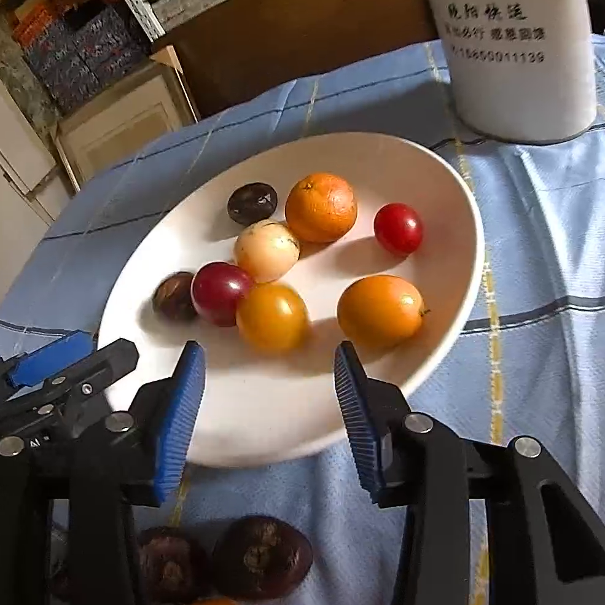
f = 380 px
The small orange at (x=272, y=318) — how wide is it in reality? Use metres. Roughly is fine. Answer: About 0.04 metres
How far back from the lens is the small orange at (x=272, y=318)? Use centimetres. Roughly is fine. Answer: About 19 centimetres
